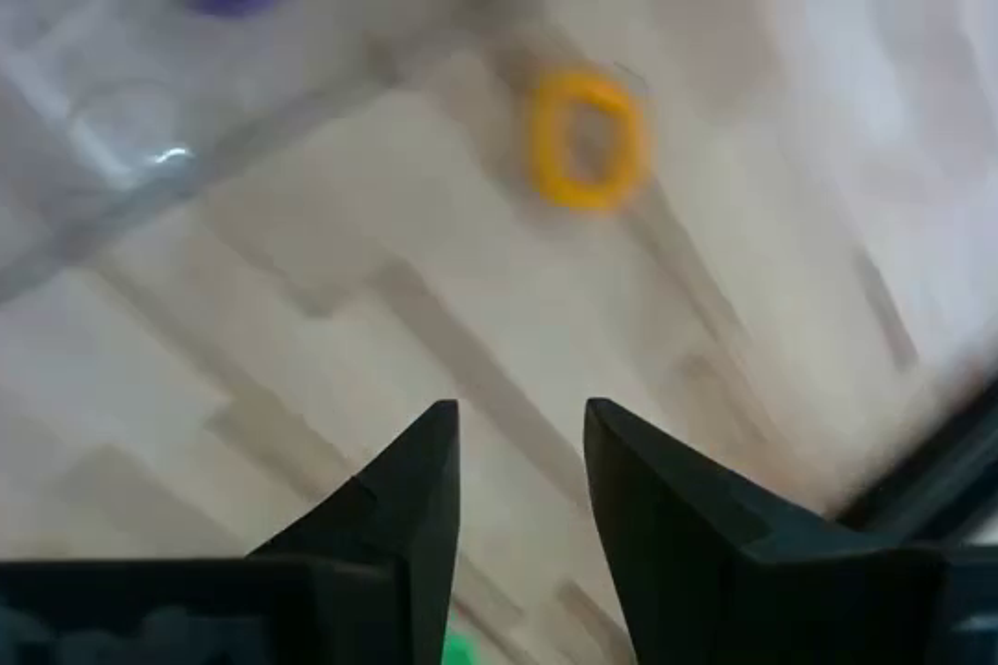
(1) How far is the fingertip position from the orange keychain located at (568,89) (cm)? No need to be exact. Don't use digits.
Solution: Seventeen centimetres.
